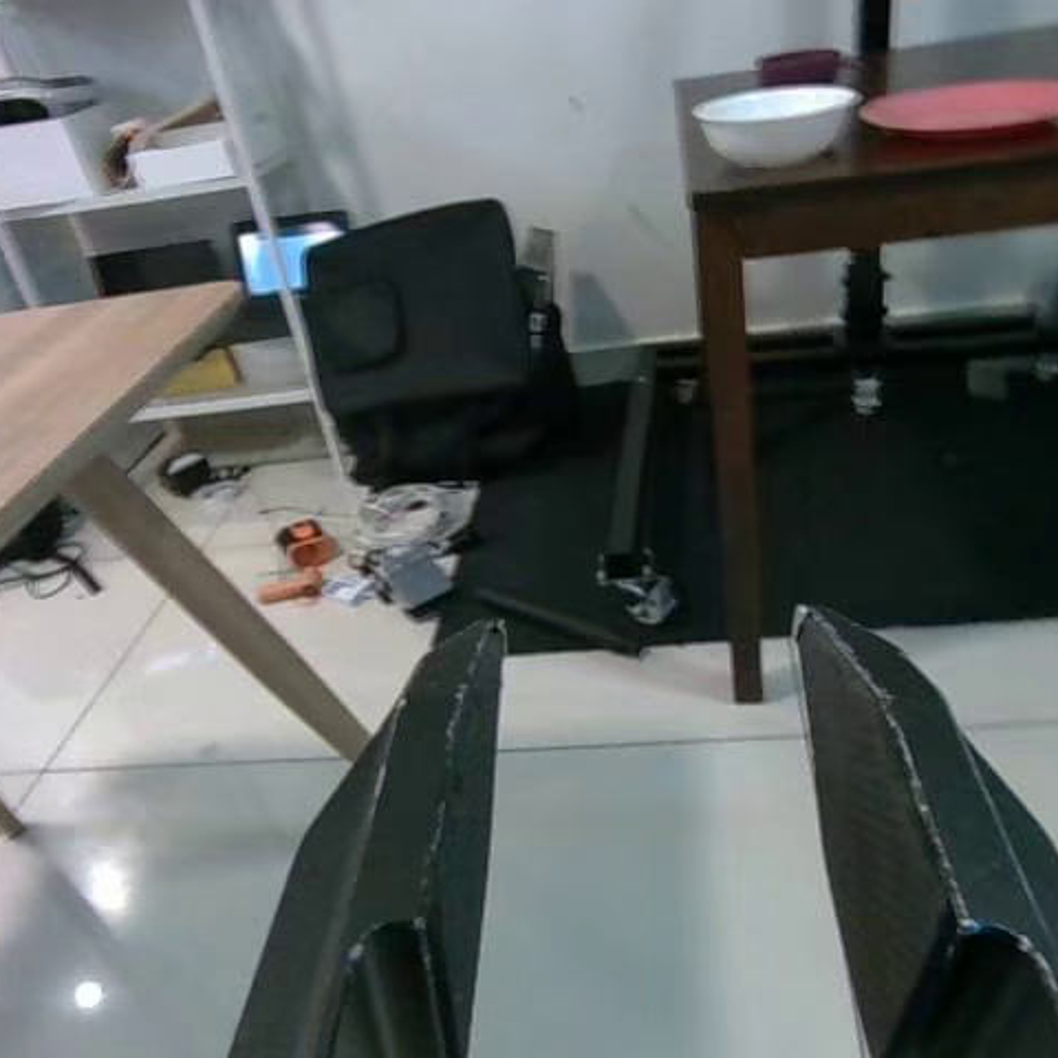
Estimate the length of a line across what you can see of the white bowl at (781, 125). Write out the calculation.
True span ≈ 12.9 cm
Opposite edges: (704, 133), (842, 120)
Span in pixels = sqrt((842 - 704)^2 + (133 - 120)^2) = 139 px
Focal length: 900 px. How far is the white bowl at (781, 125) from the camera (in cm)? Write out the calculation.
Distance = focal length * true span / span in pixels = 900 * 12.9 / 139 = 83.5 cm
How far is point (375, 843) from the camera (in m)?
0.070
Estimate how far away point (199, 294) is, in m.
0.695
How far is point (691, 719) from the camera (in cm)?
112.3
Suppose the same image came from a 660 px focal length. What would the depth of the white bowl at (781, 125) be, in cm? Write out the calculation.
Distance = focal length * true span / span in pixels = 660 * 12.9 / 139 = 61.3 cm
